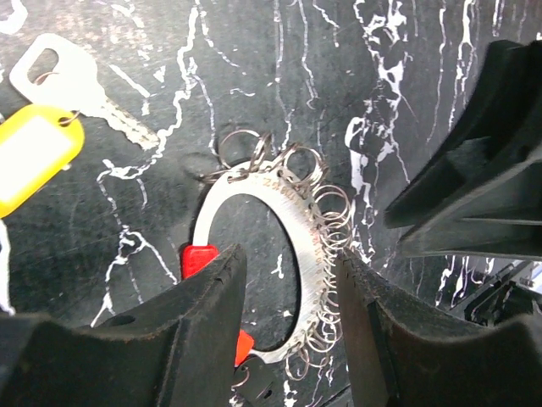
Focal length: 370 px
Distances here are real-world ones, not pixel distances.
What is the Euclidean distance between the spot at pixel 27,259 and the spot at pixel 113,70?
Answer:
78 mm.
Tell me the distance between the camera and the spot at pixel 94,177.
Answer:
149 mm.
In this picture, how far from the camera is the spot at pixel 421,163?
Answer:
288 mm.
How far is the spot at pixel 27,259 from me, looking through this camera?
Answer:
142 mm.
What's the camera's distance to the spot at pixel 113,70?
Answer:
145 mm.
